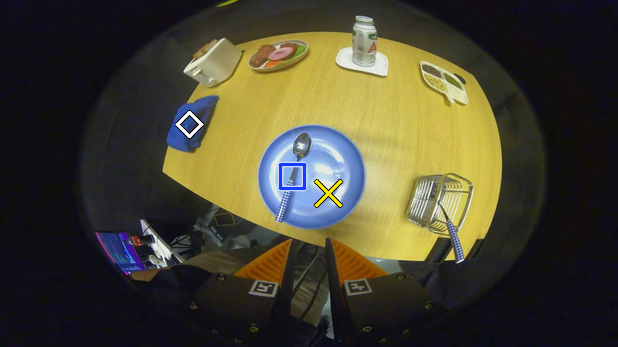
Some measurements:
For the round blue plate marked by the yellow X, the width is 201mm.
